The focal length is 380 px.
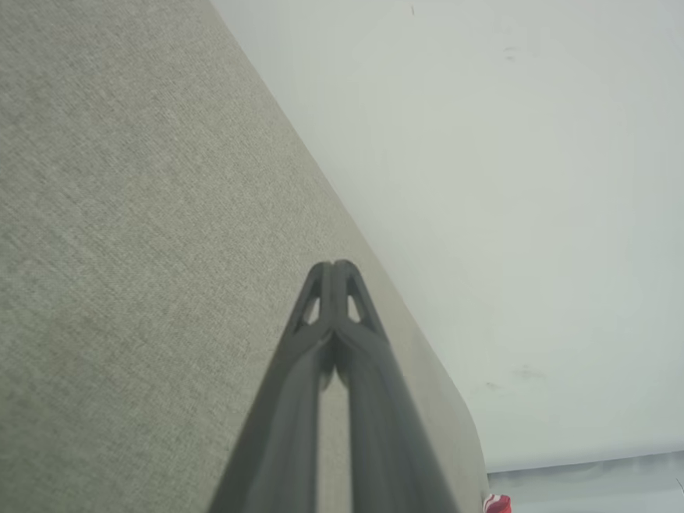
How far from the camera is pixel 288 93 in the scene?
1.842 ft

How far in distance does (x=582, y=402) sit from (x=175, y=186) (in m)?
1.138

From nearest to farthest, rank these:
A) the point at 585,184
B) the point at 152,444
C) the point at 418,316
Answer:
the point at 152,444, the point at 585,184, the point at 418,316

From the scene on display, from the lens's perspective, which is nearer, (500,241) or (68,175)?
(68,175)

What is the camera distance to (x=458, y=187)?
62.9cm

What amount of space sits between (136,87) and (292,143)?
0.624 ft

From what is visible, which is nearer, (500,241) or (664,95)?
(664,95)

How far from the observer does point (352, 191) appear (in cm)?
65.1

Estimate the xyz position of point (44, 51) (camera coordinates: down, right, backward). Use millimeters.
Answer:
(-94, -136, -171)

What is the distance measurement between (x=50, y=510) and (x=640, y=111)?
733 millimetres

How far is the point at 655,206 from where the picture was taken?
62.6 cm

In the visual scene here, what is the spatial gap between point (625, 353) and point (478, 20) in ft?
2.633

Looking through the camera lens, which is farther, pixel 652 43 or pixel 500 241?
pixel 500 241

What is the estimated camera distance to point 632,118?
539 millimetres

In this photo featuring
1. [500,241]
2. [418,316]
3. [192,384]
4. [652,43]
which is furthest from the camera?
[418,316]

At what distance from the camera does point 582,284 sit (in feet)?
2.428

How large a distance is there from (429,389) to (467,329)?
1.258ft

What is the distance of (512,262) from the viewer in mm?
717

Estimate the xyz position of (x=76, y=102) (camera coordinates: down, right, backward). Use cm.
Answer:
(-7.2, -12.4, -17.6)

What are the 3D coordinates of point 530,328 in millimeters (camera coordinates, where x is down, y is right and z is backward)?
(156, 408, -825)

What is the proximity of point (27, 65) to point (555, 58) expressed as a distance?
57.6 centimetres

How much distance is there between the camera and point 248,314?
9.20 inches

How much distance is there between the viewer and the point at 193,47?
284 mm
